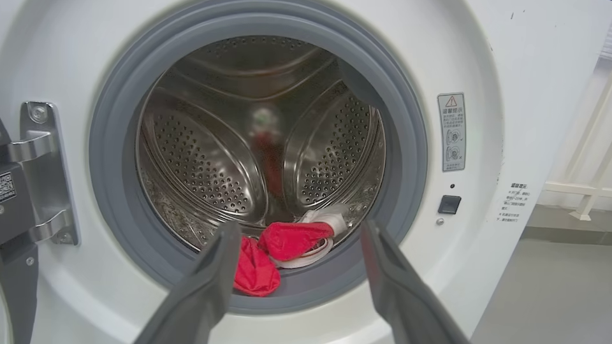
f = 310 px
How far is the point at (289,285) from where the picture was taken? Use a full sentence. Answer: Looking through the camera, the point at (289,285) is about 15.2 in away.
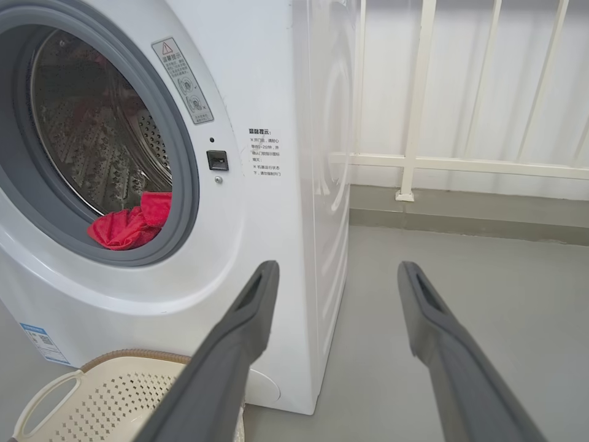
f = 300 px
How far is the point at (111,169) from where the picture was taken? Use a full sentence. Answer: Looking through the camera, the point at (111,169) is about 25.1 in away.
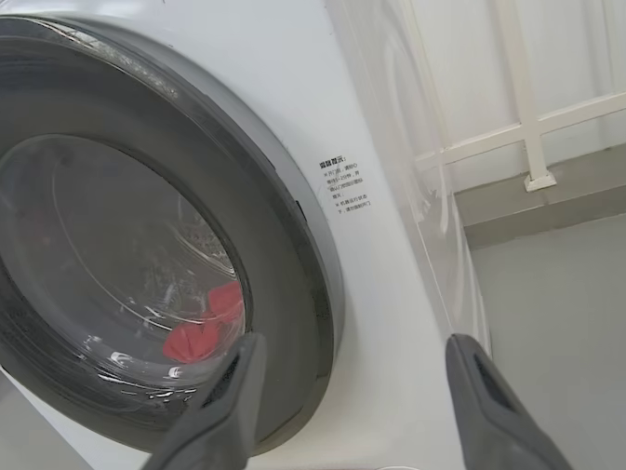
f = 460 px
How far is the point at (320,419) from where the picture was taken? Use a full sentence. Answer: Looking through the camera, the point at (320,419) is about 19.8 in away.
